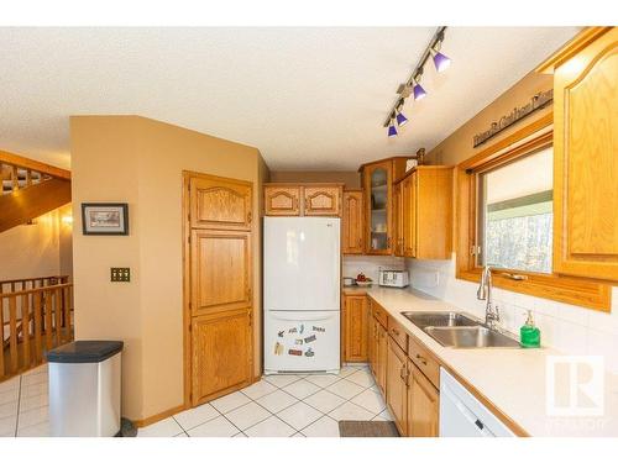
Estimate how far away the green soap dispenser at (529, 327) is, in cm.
143.3
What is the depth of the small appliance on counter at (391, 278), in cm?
338.3
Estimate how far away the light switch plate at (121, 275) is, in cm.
208.8
